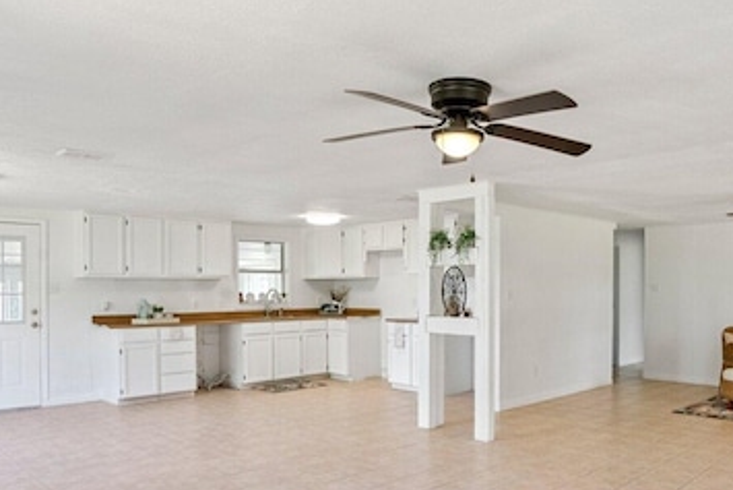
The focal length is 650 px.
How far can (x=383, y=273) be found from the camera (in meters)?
9.75

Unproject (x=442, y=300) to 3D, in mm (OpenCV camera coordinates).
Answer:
(728, 531, 6016)

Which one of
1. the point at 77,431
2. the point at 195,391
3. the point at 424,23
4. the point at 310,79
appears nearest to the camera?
the point at 424,23

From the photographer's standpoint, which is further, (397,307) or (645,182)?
(397,307)

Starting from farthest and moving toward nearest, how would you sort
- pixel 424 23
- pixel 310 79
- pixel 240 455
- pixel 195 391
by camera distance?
1. pixel 195 391
2. pixel 240 455
3. pixel 310 79
4. pixel 424 23

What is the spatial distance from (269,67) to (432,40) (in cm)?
73

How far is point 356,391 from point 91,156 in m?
4.72

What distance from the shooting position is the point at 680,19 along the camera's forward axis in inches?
85.8

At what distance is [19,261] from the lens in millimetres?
7647

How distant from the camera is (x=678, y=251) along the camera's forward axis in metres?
8.86

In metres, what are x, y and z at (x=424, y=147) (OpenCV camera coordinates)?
(0.38, -0.61, 4.22)

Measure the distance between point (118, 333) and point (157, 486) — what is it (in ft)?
11.8

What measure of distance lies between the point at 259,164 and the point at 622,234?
24.6 feet

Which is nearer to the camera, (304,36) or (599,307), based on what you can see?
(304,36)

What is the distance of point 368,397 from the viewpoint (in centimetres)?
780

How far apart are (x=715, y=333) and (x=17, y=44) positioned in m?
8.59

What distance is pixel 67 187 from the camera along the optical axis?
6.05 m

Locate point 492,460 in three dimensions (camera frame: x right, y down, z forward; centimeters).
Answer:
(98, 167, 485)

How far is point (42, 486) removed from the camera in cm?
455

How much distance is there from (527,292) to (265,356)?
3.67 m

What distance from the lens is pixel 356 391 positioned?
8.27 metres

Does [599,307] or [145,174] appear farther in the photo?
[599,307]

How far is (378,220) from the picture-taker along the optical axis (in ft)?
29.2
